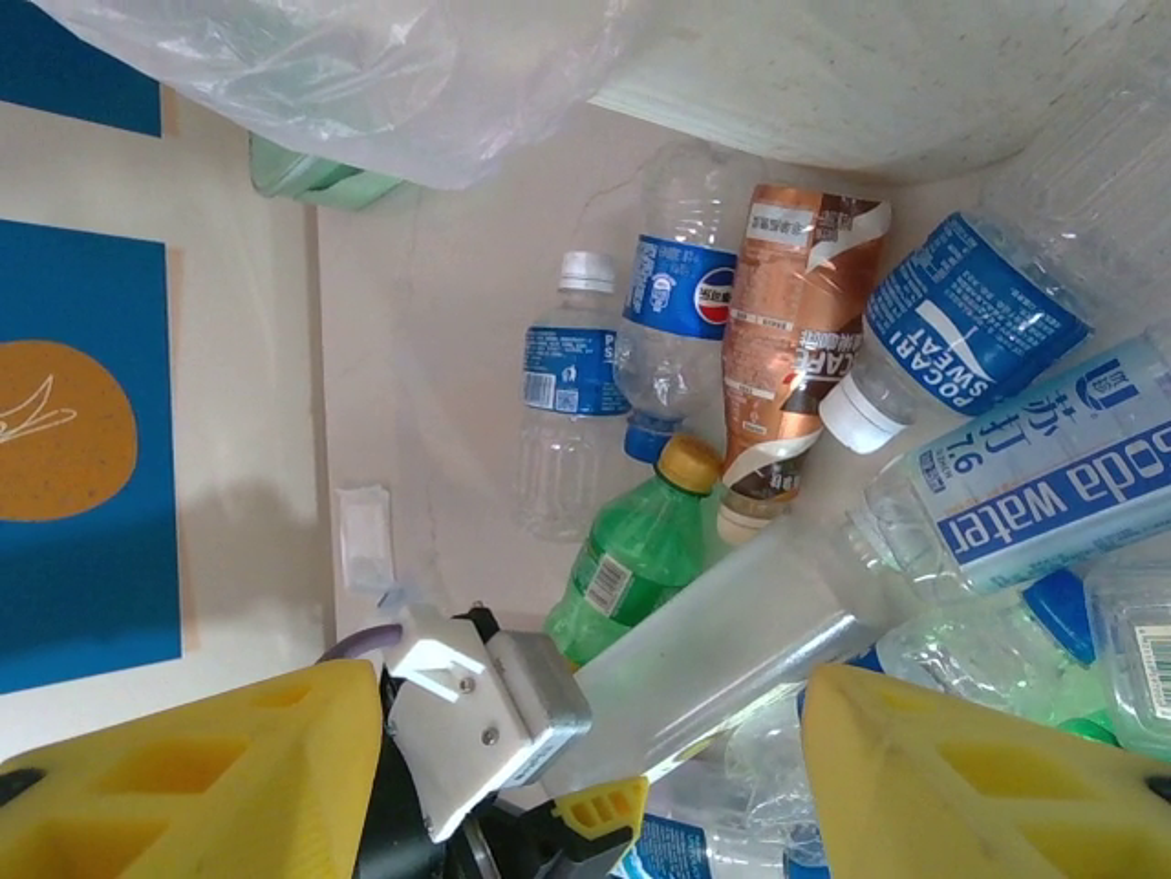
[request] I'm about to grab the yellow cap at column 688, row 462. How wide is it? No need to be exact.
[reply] 30 mm
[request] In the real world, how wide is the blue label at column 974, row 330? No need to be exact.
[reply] 59 mm
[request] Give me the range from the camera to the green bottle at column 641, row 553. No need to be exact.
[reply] 356 mm
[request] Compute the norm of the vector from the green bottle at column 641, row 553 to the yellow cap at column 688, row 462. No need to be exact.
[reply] 51 mm
